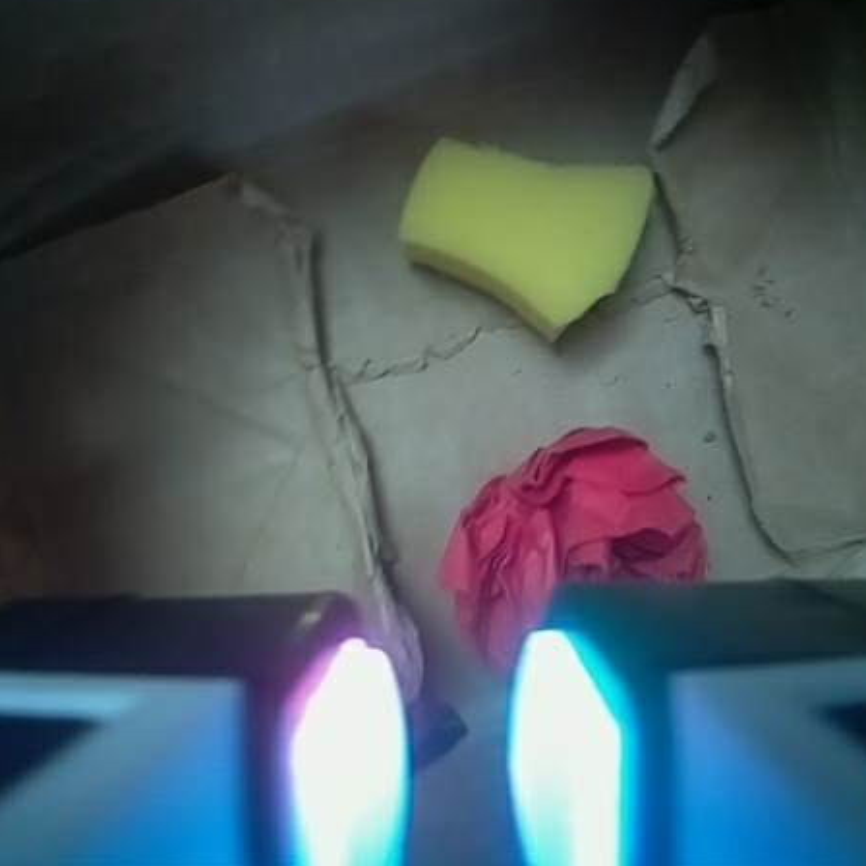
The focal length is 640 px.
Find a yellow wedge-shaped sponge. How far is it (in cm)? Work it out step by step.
Location: (540, 234)
Edge pixels: (421, 166), (625, 268)
Size in the image = √((625 − 421)² + (268 − 166)²) = 228 px
Real size ≈ 5.3 cm
Distance from the camera = focal length × real size / size in the image = 640 × 5.3 / 228 = 14.9 cm
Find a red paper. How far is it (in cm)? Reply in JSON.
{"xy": [519, 557], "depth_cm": 14.3}
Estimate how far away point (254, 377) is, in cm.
17.0
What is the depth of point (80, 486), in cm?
16.9
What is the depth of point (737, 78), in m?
0.168
